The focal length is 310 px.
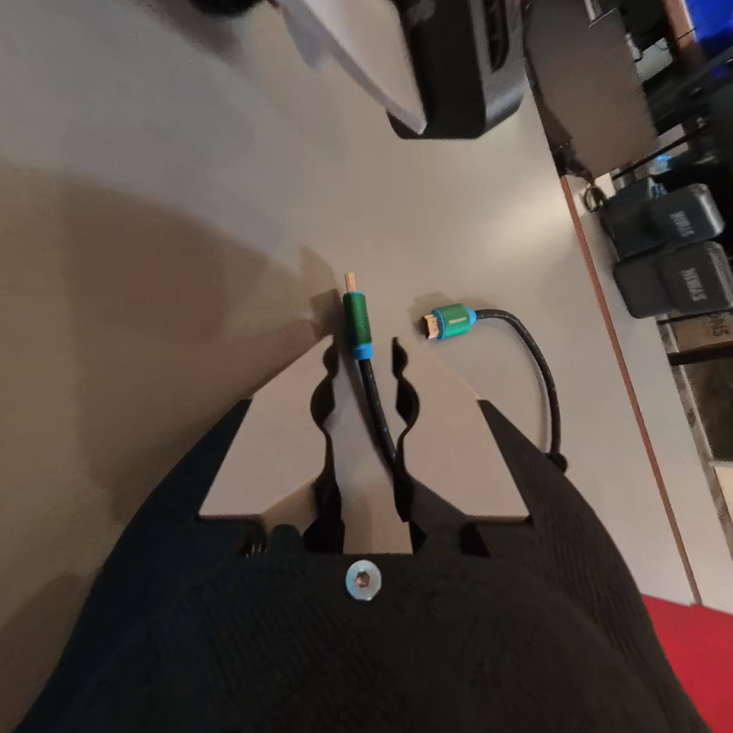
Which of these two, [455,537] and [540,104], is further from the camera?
[540,104]

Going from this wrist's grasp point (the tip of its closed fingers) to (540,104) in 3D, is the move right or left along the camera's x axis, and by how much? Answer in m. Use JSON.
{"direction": "right", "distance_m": 0.222}

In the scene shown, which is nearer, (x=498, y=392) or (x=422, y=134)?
(x=422, y=134)

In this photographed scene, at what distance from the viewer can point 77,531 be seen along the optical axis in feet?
0.316

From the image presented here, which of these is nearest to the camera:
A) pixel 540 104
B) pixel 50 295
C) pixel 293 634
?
pixel 293 634

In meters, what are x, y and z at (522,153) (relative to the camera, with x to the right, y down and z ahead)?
(0.156, -0.212, 0.307)

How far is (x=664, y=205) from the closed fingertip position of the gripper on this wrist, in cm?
40.8

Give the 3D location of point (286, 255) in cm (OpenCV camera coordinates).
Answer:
(-3.9, -5.5, 15.1)

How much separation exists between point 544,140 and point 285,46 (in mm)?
304

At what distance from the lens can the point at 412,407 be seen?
0.318ft

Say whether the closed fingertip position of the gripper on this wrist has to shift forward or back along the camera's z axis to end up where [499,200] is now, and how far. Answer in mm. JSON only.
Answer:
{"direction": "forward", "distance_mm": 115}

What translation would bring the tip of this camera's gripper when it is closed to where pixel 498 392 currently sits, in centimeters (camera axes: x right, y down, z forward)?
(9.5, 3.2, 6.9)

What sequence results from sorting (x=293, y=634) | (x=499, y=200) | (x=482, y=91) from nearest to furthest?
(x=293, y=634) < (x=482, y=91) < (x=499, y=200)

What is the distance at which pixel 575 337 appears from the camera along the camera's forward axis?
30.1 centimetres

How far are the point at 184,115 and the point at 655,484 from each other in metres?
0.515

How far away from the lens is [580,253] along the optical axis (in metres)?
0.342

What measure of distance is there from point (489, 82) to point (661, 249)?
1.359ft

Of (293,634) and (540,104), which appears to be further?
(540,104)

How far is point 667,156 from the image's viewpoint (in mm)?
2552

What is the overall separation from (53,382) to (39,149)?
82mm

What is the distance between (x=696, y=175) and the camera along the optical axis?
4.045ft

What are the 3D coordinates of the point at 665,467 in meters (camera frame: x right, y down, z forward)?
(0.359, 0.121, 0.370)

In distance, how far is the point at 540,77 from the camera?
0.410 meters

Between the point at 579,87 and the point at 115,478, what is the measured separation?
60.7cm

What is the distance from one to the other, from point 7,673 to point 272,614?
4.07 inches

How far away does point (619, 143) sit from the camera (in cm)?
38.4

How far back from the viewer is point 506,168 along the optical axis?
0.935ft
